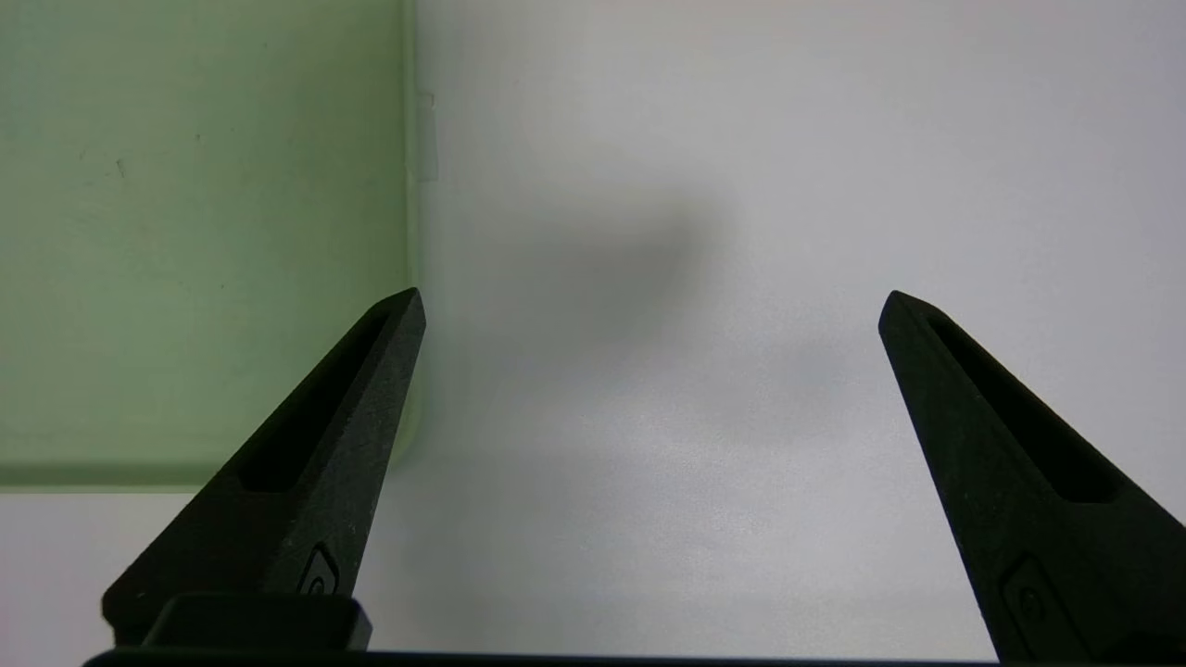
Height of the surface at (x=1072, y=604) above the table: 15.7 centimetres
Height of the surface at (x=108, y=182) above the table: 0.0 centimetres
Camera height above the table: 22.1 centimetres
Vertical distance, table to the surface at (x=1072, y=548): 15.6 centimetres
